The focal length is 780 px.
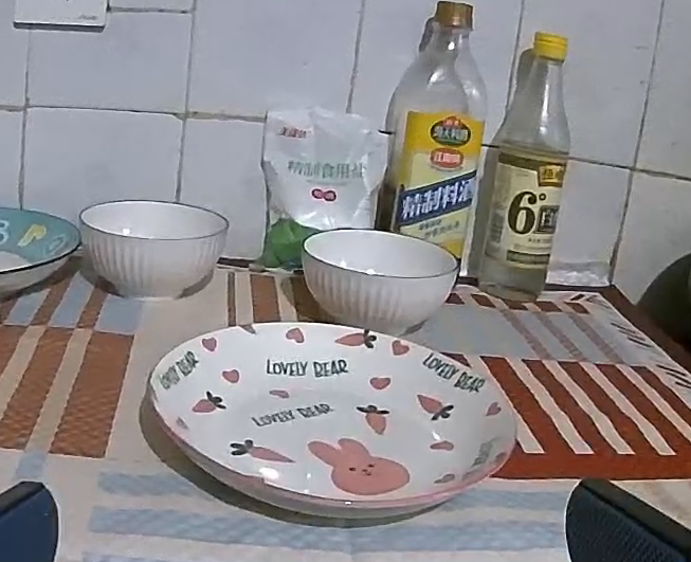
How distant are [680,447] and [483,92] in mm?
364

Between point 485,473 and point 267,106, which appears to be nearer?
point 485,473

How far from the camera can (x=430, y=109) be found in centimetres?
67.6

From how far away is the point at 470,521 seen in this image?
0.375 metres

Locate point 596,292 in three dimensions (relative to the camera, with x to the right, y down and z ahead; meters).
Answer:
(0.259, 0.011, 0.786)

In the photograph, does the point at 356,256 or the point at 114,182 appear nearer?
the point at 356,256

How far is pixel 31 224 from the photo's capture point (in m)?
0.676

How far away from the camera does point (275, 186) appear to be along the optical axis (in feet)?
2.348

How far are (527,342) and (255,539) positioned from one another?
34.8 centimetres

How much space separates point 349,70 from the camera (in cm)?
70.8

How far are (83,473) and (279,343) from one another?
0.165 meters

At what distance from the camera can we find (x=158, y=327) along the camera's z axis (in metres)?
0.558

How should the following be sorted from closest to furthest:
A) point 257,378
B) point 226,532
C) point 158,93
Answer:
point 226,532
point 257,378
point 158,93

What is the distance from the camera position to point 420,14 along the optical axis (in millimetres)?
700

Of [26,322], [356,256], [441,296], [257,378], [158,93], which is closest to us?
[257,378]

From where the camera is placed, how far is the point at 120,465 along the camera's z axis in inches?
15.14

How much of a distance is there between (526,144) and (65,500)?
1.688 ft

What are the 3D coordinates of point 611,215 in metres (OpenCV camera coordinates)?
(0.278, -0.070, 0.792)

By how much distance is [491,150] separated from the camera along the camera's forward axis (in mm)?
736

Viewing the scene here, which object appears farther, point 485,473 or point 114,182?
point 114,182

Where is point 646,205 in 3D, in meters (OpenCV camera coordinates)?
(0.319, -0.081, 0.794)

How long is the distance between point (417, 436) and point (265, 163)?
1.177 ft
